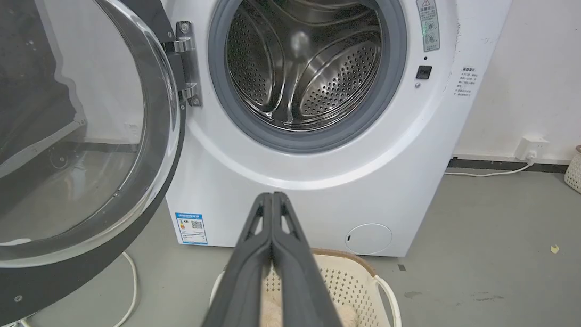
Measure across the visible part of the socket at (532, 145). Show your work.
Real size ≈ 11.1 cm
Edges: (525, 160), (537, 135)
Size in pixels = sqrt((537 - 525)^2 + (160 - 135)^2) = 28 px
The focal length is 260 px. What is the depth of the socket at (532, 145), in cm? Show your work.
Depth = focal length * real size / size in pixels = 260 * 11.1 / 28 = 103.1 cm
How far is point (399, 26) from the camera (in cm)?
40.1
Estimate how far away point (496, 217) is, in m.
0.848
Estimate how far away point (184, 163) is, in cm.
54.4
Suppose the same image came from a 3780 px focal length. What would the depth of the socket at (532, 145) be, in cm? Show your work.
Depth = focal length * real size / size in pixels = 3780 * 11.1 / 28 = 1498.5 cm
